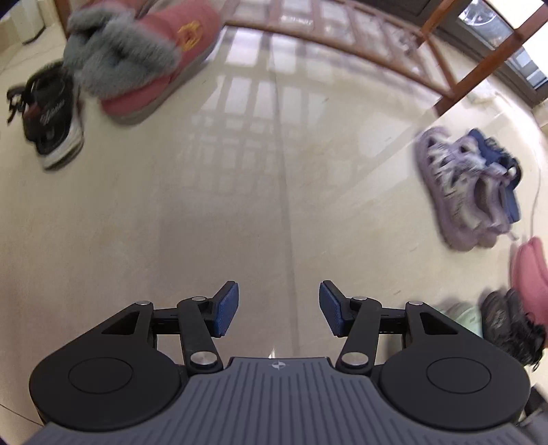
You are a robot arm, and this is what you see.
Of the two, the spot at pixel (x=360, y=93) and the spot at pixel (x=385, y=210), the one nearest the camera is the spot at pixel (x=385, y=210).
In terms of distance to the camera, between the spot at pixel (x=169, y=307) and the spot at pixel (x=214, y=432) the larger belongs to the spot at pixel (x=169, y=307).
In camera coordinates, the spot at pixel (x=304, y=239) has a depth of 27 centimetres.
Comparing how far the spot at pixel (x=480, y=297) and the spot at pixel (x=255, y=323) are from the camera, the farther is the spot at pixel (x=480, y=297).
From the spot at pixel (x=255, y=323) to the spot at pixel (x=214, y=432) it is 20 centimetres.
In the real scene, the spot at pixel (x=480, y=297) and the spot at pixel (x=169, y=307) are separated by 44 centimetres, point to point.
